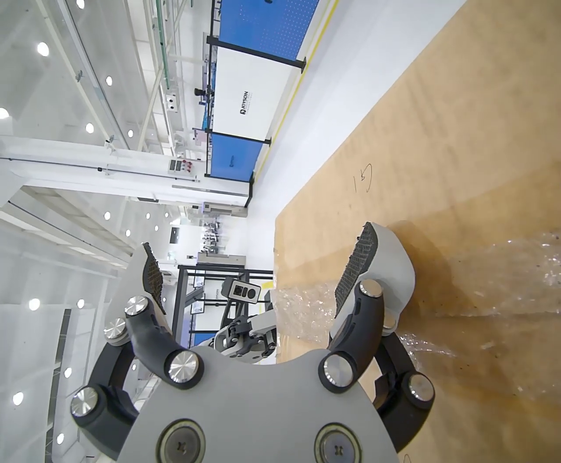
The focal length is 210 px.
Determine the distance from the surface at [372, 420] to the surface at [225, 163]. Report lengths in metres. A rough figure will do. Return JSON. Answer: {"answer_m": 3.8}
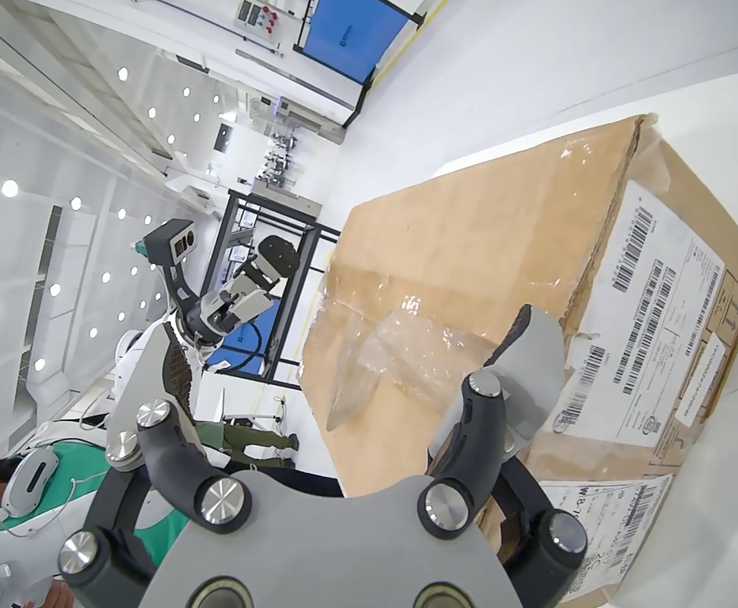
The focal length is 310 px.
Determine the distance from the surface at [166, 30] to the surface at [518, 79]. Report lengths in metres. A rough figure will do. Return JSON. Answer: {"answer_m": 3.0}
